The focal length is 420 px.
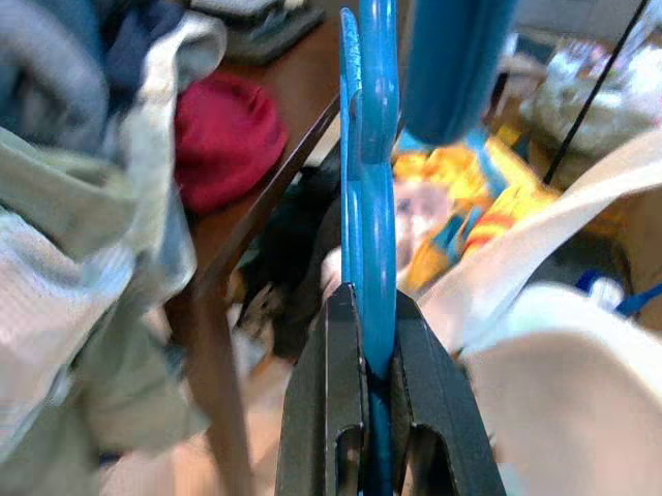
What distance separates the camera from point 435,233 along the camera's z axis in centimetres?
40.8

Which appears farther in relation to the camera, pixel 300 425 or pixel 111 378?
pixel 111 378

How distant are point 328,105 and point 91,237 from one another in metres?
0.308

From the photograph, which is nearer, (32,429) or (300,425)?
(300,425)

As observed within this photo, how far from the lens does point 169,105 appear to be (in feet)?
0.873

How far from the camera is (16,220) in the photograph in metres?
0.169

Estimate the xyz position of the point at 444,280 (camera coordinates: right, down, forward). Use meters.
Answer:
(0.088, 0.030, 0.333)

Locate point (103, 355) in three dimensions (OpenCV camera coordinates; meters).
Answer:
(-0.133, 0.066, 0.242)

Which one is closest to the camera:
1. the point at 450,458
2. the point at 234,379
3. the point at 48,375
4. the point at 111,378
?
the point at 450,458

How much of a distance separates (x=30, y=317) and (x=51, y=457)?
144 millimetres

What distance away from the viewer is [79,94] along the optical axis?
210 mm

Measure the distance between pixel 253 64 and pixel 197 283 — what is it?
0.361 meters

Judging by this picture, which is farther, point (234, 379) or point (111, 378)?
point (234, 379)

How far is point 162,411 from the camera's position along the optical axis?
0.967 ft

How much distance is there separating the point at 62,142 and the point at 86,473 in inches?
8.79

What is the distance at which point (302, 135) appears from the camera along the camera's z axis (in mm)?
390

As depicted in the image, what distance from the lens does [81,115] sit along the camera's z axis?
0.702 ft

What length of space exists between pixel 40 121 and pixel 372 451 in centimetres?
22.5

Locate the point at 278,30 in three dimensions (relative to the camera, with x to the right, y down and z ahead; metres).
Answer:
(-0.074, -0.290, 0.570)

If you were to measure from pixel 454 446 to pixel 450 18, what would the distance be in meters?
0.065

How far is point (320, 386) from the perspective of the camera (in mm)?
71

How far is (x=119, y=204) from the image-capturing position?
0.199 metres

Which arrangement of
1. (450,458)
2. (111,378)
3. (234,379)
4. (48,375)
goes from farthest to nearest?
(234,379) > (111,378) > (48,375) > (450,458)
